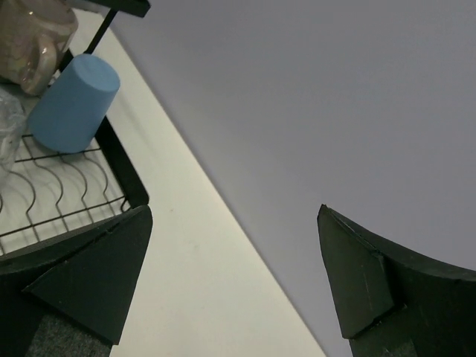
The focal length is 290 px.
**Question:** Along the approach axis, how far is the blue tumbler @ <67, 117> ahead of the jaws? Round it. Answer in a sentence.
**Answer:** The blue tumbler @ <67, 117> lies ahead of the gripper tips, along the gripper axis, by 22 centimetres.

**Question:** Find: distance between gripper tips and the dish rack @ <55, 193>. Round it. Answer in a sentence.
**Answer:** The dish rack @ <55, 193> sits 36 centimetres from the gripper's fingertips.

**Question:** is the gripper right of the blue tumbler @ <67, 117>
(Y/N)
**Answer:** Y

